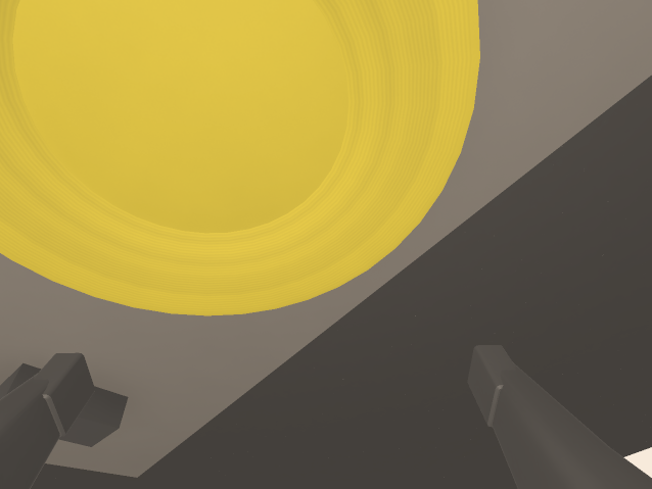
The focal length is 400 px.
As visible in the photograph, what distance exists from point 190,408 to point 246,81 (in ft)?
0.97

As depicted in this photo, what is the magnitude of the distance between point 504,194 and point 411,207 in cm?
135.8

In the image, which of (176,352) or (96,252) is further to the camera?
(176,352)

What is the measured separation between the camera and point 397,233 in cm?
20.7

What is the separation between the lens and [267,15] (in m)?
0.15

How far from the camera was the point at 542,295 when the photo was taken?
182.4cm

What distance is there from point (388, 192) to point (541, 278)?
1.80 m

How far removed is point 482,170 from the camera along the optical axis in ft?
0.69

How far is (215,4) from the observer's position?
0.478 ft

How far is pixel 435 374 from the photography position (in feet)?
7.26

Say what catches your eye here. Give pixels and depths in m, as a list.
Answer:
- plate (225, 141): 0.182 m

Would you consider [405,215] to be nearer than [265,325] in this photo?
Yes

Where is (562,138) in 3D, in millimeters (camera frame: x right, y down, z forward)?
(121, -54, 202)

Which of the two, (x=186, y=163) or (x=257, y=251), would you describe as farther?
(x=257, y=251)

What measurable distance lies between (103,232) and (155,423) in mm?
235

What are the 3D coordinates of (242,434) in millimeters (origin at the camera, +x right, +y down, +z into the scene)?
(-522, 1193, 2487)

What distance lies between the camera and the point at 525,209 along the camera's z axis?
1.47m

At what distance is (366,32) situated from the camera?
15.3cm
